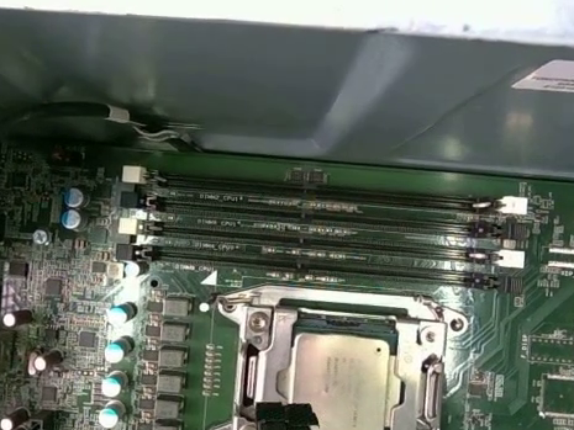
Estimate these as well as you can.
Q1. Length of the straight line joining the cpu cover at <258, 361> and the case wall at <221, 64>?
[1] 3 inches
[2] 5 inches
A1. 2

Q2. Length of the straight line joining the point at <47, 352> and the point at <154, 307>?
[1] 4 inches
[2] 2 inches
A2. 2

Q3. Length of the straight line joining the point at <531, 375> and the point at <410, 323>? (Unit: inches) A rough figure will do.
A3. 2 inches.

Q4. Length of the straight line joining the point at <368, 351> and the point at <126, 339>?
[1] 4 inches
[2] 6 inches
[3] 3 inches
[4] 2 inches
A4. 1

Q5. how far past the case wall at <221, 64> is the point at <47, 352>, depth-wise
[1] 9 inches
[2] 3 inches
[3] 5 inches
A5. 2

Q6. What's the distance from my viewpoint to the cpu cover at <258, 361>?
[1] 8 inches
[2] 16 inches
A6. 1

